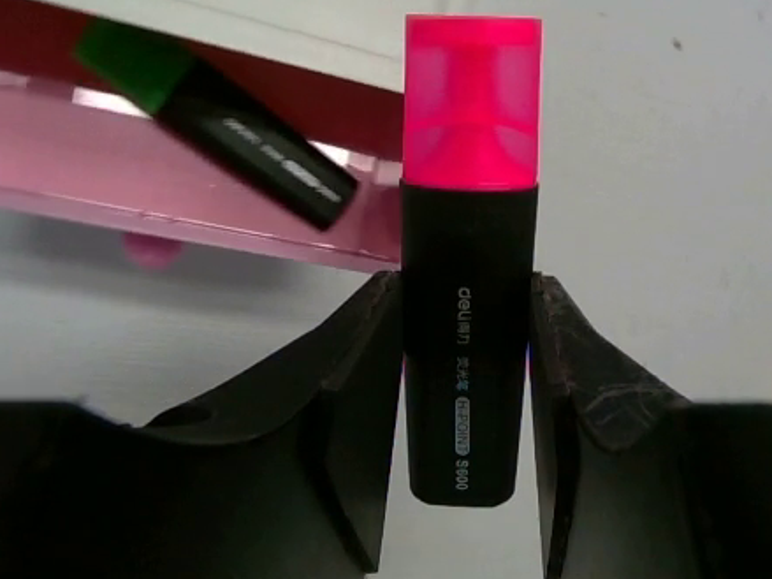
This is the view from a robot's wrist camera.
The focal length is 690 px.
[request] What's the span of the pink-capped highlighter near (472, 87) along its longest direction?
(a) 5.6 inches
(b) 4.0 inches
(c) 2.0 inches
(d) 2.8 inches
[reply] b
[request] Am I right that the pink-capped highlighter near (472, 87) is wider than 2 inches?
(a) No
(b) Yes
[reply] a
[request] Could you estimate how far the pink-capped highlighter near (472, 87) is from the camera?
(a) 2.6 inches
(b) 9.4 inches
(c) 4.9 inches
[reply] c
